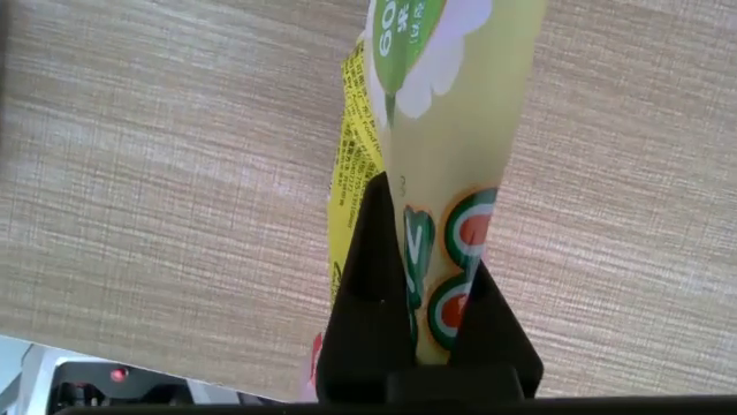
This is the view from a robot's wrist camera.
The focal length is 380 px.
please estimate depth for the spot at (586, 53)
7.3 inches

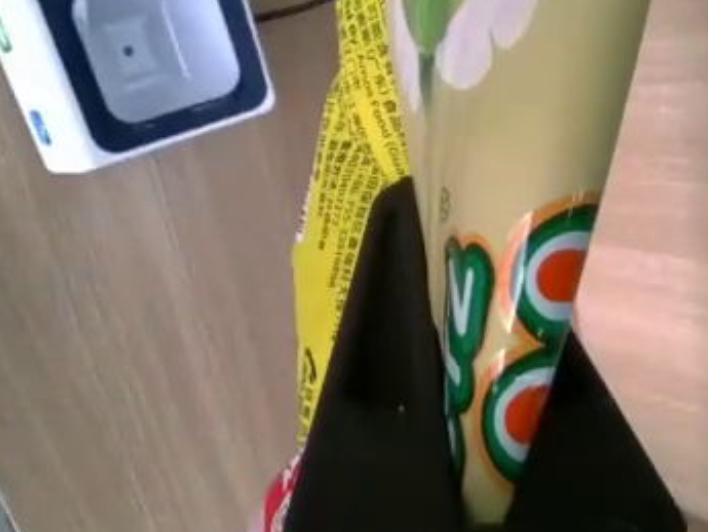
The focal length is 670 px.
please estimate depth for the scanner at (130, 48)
12.7 inches

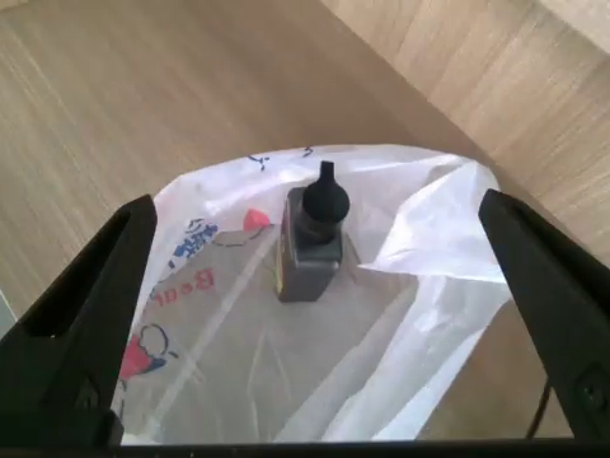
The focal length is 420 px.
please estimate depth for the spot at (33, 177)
13.7 inches

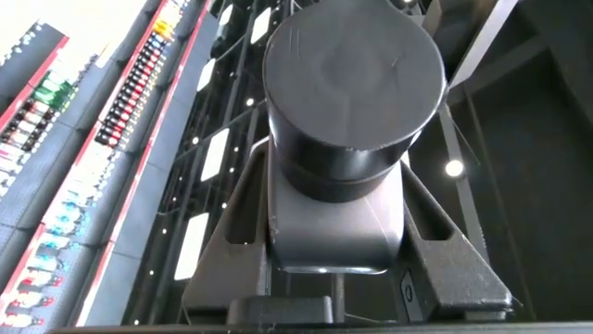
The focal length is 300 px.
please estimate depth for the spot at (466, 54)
8.8 inches

